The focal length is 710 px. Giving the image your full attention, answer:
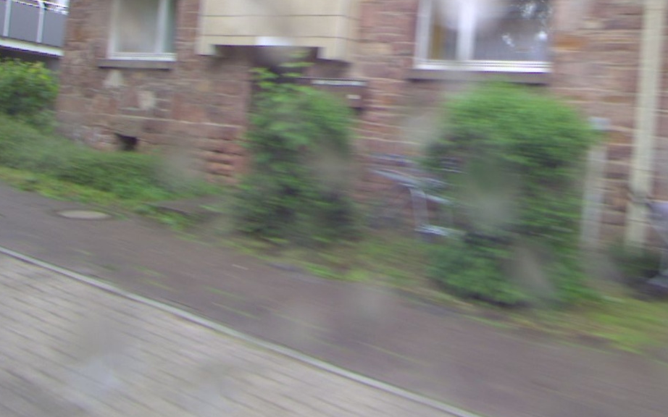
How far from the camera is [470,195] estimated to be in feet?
19.8

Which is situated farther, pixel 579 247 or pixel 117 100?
pixel 117 100

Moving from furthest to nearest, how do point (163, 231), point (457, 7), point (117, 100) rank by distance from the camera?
point (117, 100)
point (457, 7)
point (163, 231)

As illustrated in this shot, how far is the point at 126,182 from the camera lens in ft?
31.3

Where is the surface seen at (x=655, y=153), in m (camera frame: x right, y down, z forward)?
(3.27, -0.53, 6.96)

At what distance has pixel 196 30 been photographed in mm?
10865

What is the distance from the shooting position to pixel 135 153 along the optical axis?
10137 millimetres

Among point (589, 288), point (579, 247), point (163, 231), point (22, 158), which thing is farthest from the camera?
point (22, 158)

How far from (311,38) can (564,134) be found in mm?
4363

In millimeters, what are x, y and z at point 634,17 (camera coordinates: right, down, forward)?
(3111, -1896, 7007)

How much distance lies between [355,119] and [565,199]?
12.5 feet

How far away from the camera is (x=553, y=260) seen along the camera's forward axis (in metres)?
5.98

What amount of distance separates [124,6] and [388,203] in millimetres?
6635

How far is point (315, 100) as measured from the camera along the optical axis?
7.66 meters

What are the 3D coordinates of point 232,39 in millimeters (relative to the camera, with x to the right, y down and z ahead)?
(-1396, -2266, 9968)

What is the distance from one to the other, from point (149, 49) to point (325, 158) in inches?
237

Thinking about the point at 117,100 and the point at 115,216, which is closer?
the point at 115,216

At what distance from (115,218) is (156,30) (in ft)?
15.9

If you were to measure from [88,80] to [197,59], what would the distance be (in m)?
2.55

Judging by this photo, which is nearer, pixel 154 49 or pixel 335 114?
pixel 335 114

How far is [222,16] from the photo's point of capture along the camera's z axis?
33.0 ft

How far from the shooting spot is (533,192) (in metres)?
5.79

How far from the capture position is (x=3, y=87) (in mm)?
12795
